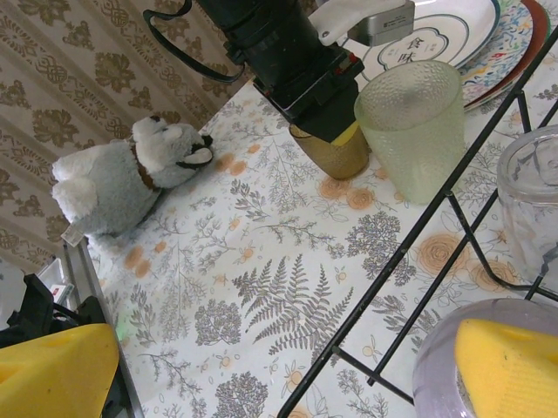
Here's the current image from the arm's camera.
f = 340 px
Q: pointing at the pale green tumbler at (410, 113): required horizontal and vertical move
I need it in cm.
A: right: 10.1 centimetres, up: 2.7 centimetres
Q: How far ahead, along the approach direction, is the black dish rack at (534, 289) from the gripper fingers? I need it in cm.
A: about 10.9 centimetres
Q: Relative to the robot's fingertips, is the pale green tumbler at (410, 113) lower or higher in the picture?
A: higher
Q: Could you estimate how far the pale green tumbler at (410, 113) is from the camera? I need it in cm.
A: about 26.5 centimetres
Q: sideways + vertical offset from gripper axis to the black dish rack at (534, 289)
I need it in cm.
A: right: 16.8 centimetres, down: 7.2 centimetres
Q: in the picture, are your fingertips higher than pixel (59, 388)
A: yes
